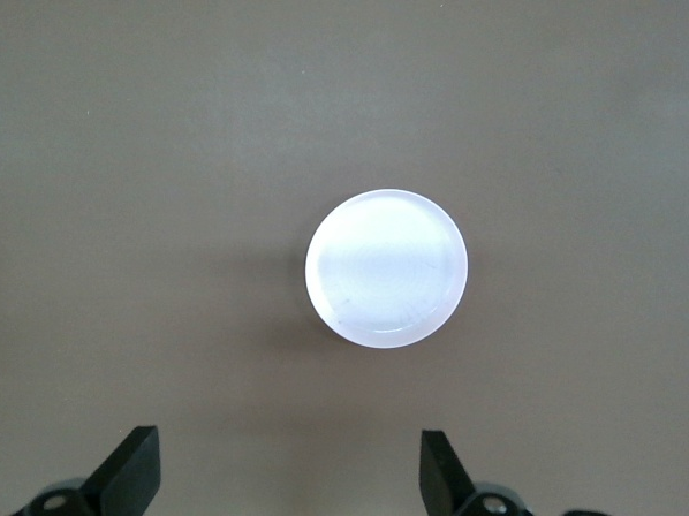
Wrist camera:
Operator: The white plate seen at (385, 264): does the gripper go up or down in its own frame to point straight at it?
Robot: Up
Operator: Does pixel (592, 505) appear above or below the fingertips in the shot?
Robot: Below
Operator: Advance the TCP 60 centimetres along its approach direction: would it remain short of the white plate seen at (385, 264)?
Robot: No
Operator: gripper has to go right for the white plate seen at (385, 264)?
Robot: Yes
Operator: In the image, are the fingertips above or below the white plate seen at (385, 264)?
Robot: Below
